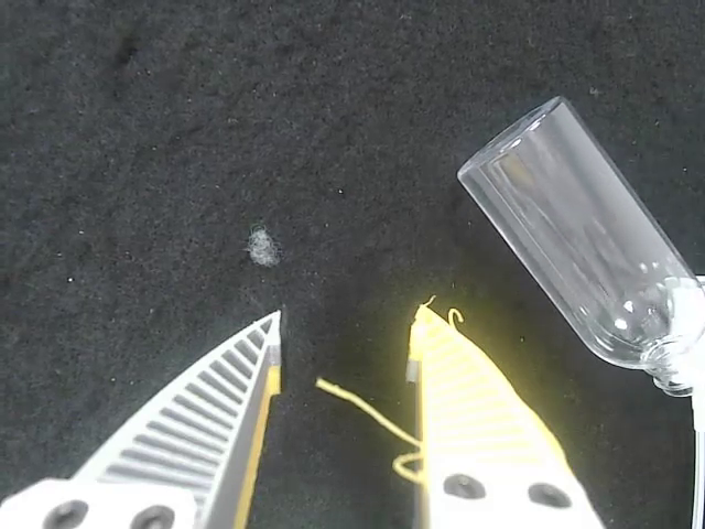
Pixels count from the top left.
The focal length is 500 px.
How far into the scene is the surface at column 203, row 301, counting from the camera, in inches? 6 inches
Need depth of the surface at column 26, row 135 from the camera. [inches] 6 inches
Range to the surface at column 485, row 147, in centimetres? 18 centimetres
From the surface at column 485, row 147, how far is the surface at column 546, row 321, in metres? 0.07 metres
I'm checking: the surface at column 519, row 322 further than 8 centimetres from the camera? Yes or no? yes
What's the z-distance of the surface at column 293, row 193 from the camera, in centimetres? 17 centimetres
